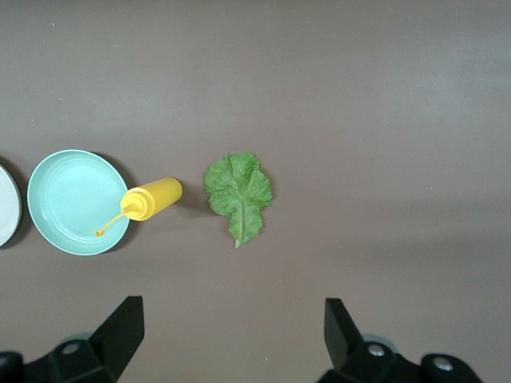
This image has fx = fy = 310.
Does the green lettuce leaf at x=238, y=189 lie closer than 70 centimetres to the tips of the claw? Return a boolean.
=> True
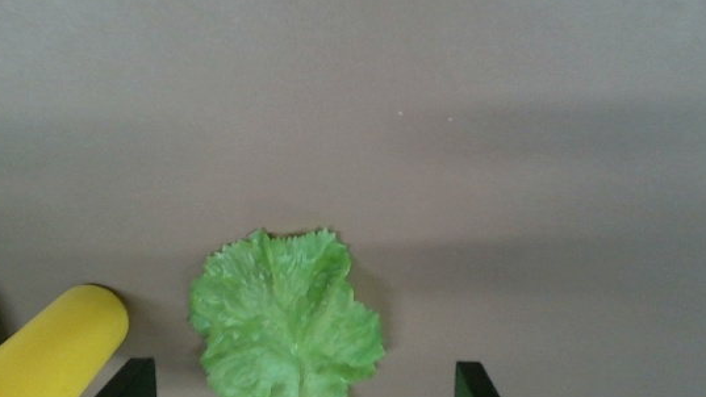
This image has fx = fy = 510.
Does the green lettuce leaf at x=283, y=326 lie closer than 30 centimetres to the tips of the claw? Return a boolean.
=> True
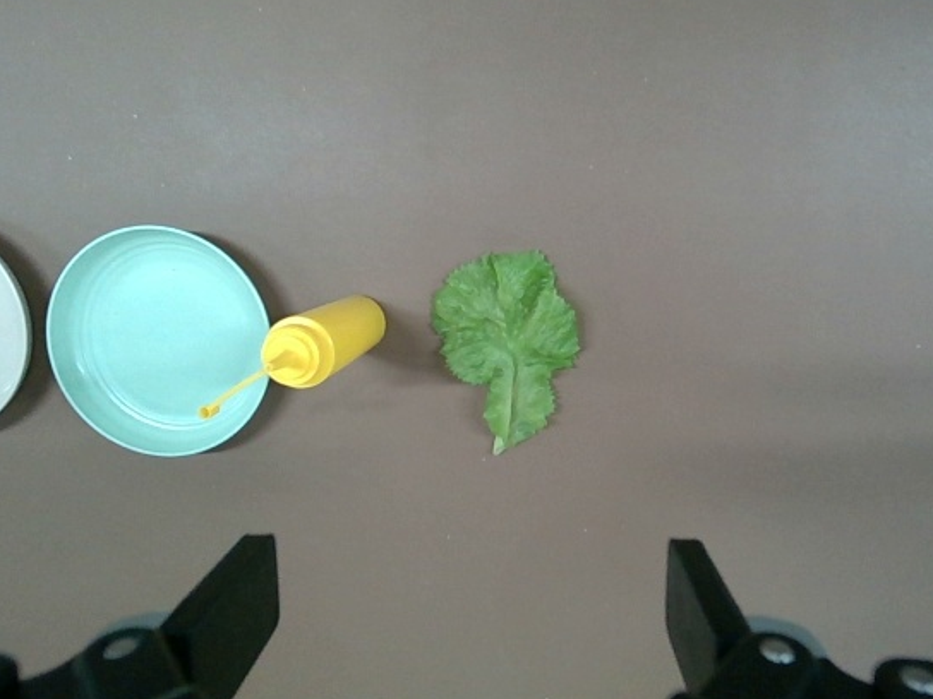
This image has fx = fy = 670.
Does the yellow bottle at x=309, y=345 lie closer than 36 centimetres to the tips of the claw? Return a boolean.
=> True
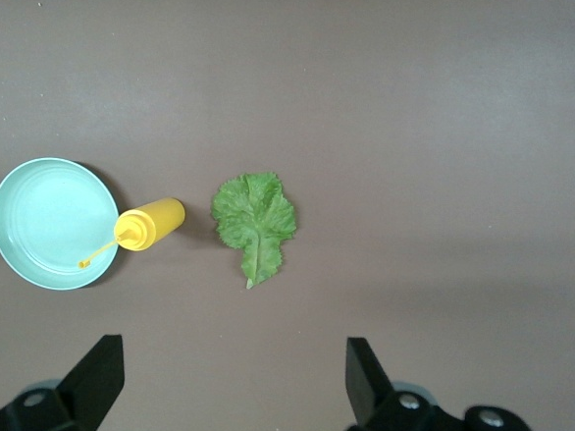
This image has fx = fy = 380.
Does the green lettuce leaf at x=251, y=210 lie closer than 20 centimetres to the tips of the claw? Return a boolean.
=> False
